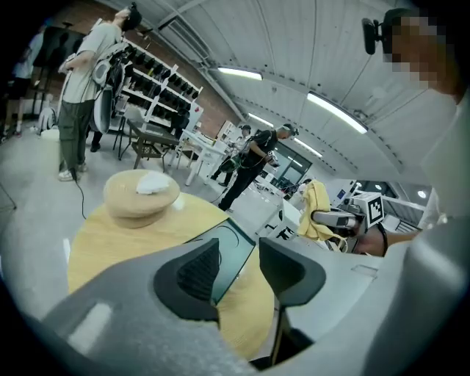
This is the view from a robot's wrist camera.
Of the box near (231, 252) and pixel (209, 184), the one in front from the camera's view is the box near (231, 252).
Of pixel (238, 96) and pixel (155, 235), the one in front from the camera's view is pixel (155, 235).
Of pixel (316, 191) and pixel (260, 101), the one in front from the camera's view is pixel (316, 191).
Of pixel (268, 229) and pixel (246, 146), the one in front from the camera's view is pixel (246, 146).
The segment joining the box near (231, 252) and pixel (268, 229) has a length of 225 centimetres.
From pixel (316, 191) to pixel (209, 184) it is 243 centimetres.
